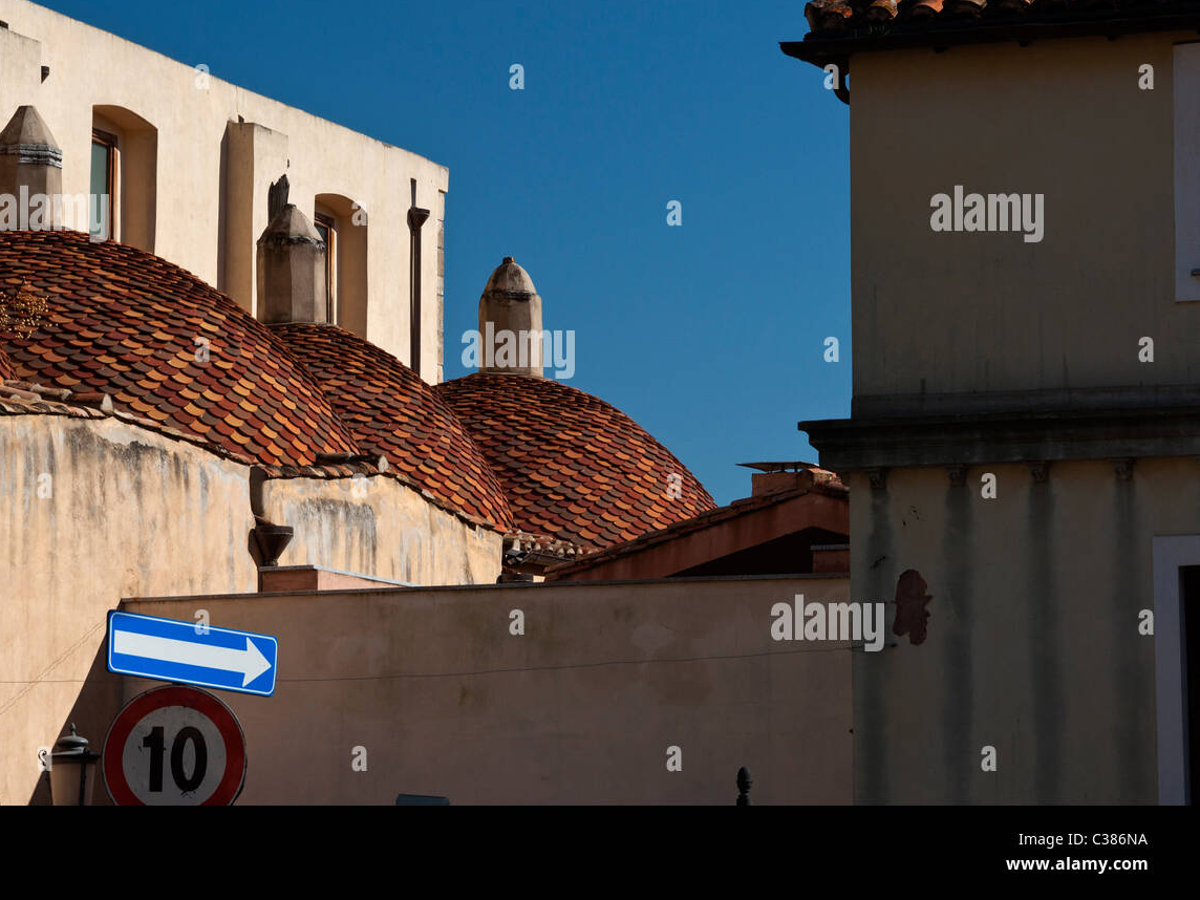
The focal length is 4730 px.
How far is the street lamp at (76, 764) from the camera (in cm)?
1846.9
